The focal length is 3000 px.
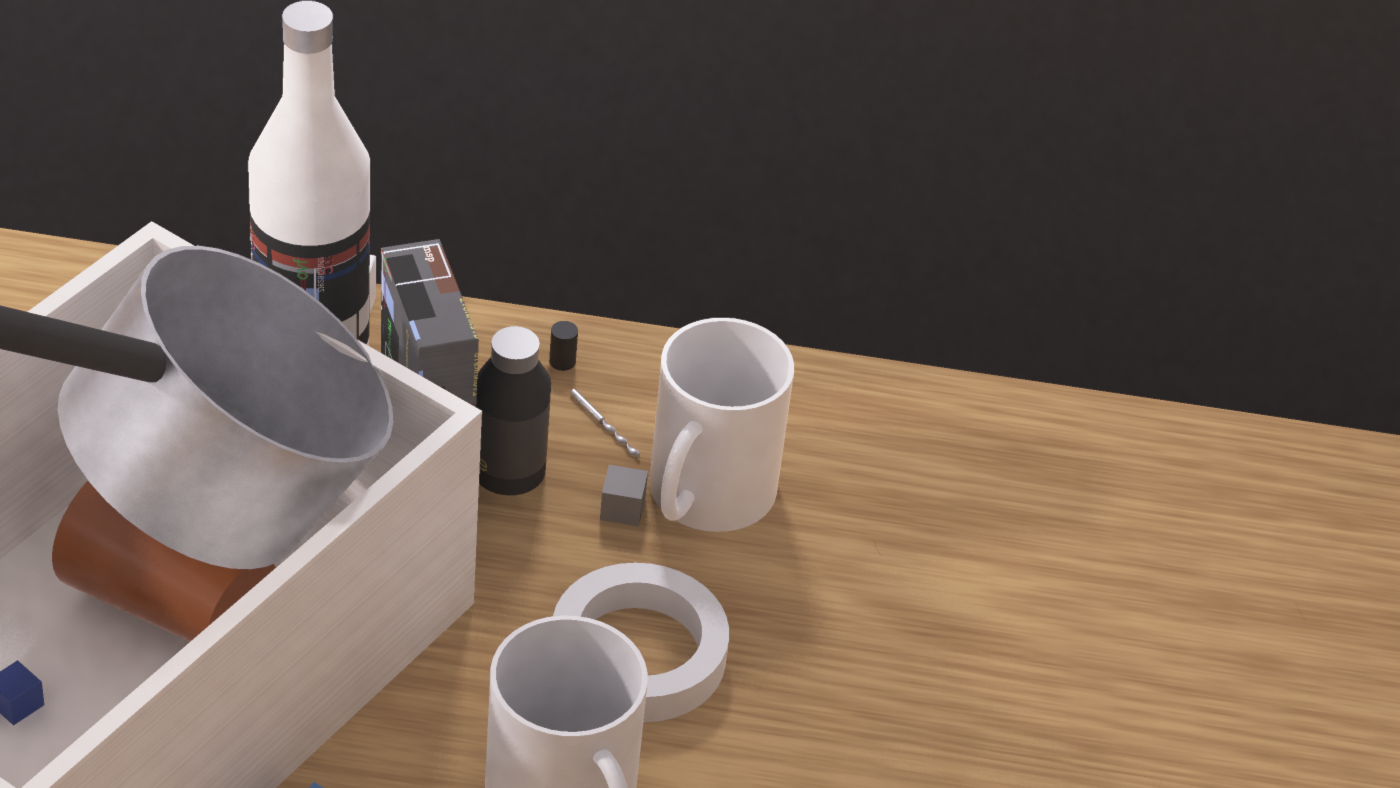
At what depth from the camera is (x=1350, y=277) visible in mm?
2289

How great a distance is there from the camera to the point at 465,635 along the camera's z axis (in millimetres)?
1862

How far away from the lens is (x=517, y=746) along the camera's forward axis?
1687mm

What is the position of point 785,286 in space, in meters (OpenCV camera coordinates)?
(0.068, -0.085, 2.370)

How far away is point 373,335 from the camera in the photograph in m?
2.048

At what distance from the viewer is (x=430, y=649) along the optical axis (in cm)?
185.2

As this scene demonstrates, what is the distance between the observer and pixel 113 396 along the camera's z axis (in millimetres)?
1676

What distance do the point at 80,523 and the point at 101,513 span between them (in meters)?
0.014

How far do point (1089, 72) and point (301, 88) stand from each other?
641mm

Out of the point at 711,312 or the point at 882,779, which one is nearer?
the point at 882,779

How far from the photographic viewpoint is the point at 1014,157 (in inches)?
88.65

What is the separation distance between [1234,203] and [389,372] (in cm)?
76.5

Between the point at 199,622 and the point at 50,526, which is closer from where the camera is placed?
the point at 199,622

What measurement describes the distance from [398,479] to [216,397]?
0.169 meters

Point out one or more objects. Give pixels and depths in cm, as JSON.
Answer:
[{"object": "pot", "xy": [187, 438], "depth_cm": 165.6}, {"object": "block", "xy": [19, 693], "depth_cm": 176.8}]

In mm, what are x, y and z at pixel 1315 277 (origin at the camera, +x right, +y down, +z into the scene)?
(471, -89, 2294)

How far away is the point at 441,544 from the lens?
1.802m

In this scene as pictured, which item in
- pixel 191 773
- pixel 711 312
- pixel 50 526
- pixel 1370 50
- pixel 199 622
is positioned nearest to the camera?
pixel 191 773
